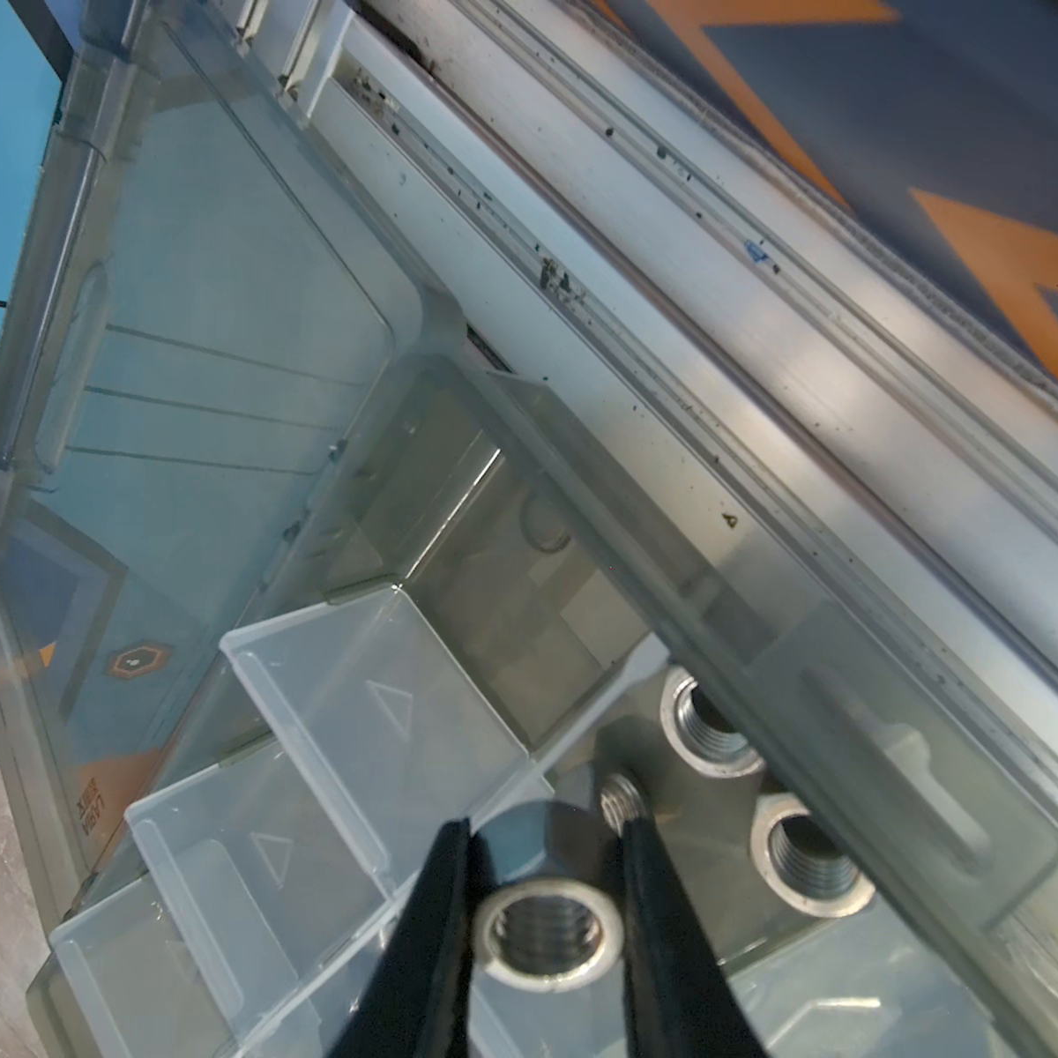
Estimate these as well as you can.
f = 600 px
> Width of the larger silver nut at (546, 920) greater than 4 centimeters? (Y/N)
N.
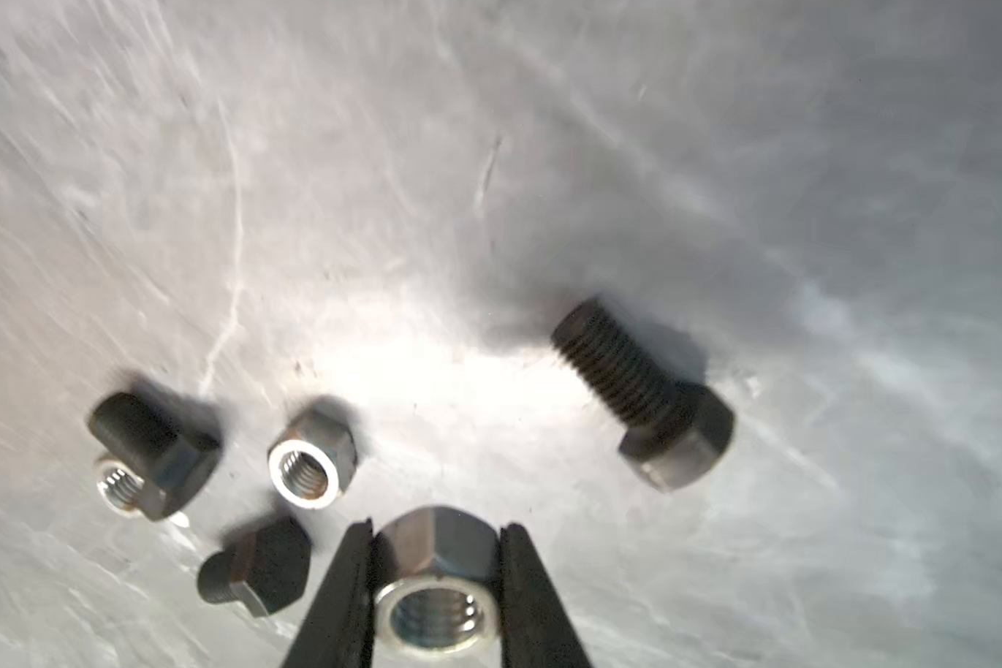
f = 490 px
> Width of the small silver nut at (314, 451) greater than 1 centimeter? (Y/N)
Y.
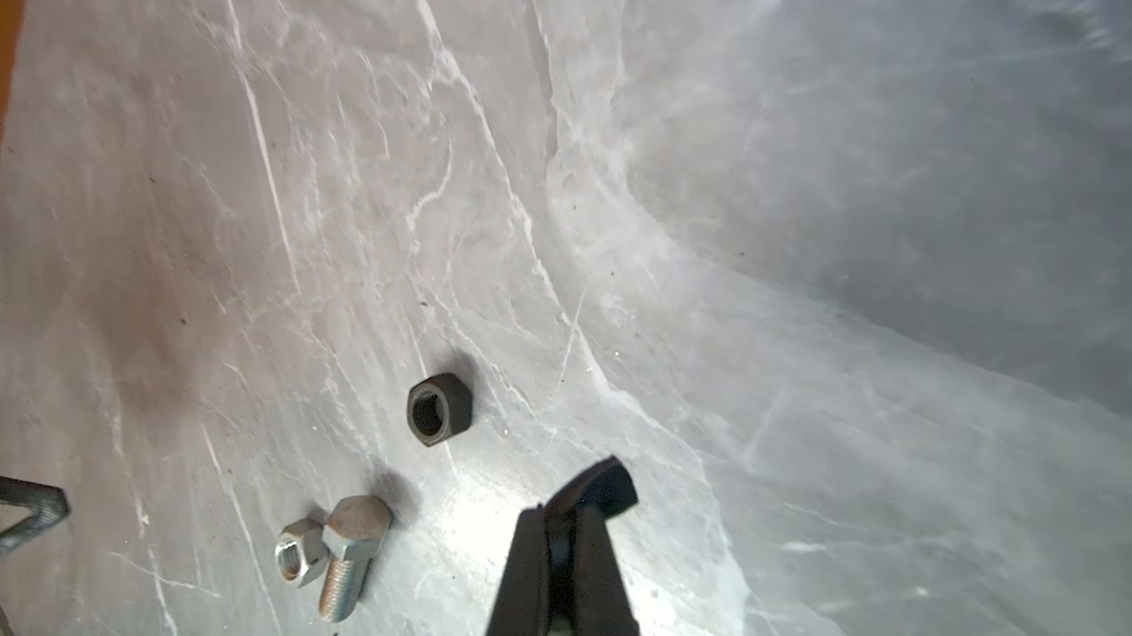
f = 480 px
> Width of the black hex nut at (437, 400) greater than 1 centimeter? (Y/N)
Y.
